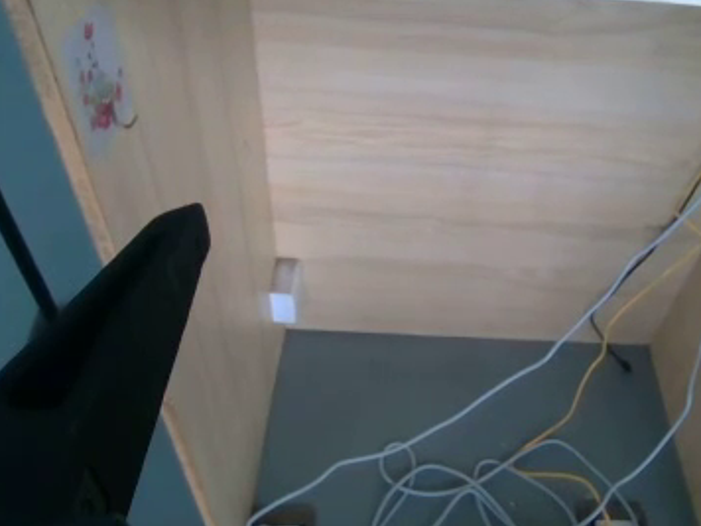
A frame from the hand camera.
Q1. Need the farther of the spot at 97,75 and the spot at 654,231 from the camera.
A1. The spot at 654,231

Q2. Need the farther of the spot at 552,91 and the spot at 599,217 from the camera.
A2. The spot at 599,217

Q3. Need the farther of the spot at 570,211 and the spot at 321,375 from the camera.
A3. The spot at 321,375

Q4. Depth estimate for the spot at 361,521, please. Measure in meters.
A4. Approx. 1.106 m

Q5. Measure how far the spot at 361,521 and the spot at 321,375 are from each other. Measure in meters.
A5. Approx. 0.274 m

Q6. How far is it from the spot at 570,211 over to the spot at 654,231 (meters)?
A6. Approx. 0.156 m

